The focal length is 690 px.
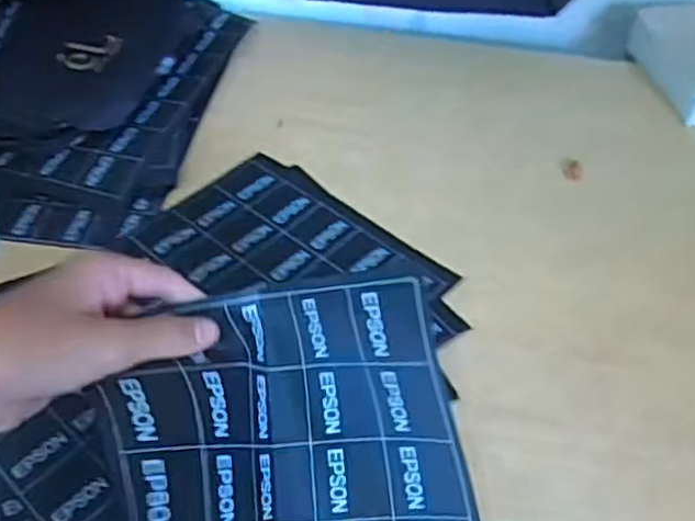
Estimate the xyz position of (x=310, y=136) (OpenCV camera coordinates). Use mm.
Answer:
(-32, -105, 598)

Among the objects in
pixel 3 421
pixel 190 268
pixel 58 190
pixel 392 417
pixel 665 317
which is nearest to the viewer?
pixel 3 421

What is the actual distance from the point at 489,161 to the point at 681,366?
0.222 m

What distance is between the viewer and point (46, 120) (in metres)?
0.565

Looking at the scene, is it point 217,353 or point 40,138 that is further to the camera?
point 40,138

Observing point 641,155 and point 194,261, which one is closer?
point 194,261

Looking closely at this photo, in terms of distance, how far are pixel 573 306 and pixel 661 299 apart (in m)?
0.058

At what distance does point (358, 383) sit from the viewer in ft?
1.151

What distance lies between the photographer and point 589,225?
0.510m

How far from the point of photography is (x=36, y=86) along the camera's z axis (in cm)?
57.5

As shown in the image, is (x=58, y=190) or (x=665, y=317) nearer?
(x=665, y=317)

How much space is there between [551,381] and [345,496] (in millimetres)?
150

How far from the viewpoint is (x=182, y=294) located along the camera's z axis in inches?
14.27

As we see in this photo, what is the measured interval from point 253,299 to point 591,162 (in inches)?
12.93

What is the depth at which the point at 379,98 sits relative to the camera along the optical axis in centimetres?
63.2

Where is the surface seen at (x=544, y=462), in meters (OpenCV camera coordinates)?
(0.113, 0.116, 0.391)

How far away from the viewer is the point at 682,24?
719mm

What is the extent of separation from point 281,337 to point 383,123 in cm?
29.0

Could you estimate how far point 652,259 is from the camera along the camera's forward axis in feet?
1.556

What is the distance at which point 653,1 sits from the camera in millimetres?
717

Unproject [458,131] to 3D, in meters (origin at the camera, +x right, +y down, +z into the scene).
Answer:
(0.094, -0.109, 0.591)

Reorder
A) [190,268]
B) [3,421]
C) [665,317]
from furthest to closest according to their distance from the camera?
1. [190,268]
2. [665,317]
3. [3,421]

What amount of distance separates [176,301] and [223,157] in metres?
0.238
